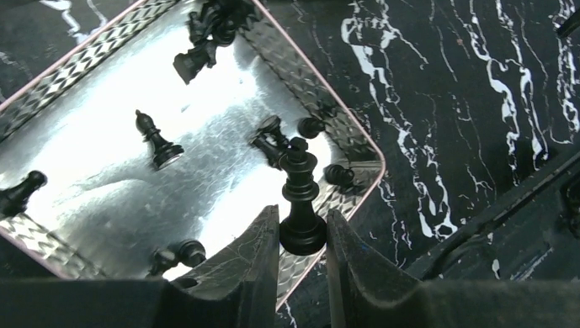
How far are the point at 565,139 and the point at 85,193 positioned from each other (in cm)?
48.3

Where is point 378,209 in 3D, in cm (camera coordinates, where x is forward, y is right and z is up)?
(30.3, 7.5, -3.9)

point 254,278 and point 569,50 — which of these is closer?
point 254,278

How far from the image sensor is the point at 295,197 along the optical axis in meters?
0.12

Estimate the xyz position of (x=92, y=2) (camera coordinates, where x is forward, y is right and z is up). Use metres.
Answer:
(0.223, -0.118, 0.097)

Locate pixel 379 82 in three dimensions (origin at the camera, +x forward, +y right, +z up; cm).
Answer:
(30.4, 7.5, 6.9)

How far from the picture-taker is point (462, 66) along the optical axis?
342mm

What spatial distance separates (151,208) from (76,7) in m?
0.13

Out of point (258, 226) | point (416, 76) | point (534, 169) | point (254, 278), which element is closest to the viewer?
point (254, 278)

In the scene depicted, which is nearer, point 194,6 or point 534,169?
point 194,6

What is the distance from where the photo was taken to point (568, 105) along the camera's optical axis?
1.344 ft

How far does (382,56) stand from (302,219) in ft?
0.72

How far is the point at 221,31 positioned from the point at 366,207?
173 millimetres

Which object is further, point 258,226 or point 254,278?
point 258,226

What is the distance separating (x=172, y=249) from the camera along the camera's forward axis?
0.773 ft

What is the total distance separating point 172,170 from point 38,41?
102 millimetres

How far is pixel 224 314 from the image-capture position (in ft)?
0.15

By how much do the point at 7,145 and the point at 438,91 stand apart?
1.056 ft

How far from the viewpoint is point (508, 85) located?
1.207 feet

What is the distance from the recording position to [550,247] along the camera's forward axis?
39.4 centimetres

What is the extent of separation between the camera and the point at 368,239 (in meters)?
0.30

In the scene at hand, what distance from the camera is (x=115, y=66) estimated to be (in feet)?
0.73

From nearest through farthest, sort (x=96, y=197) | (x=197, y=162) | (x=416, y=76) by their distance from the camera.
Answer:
(x=96, y=197) < (x=197, y=162) < (x=416, y=76)
